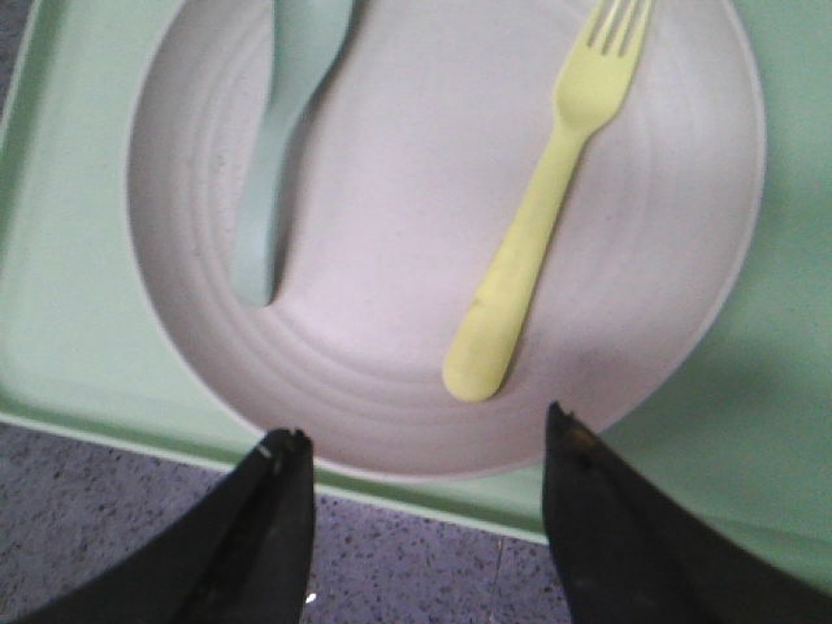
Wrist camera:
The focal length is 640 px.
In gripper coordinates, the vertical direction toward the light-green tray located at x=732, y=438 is down.
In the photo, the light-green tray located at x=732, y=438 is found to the right of the gripper.
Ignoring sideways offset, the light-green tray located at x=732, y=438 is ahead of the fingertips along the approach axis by 9.7 cm.
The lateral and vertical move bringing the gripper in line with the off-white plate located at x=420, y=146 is 0.1 cm to the left and 3.8 cm up.
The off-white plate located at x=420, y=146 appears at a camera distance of 25.4 cm.
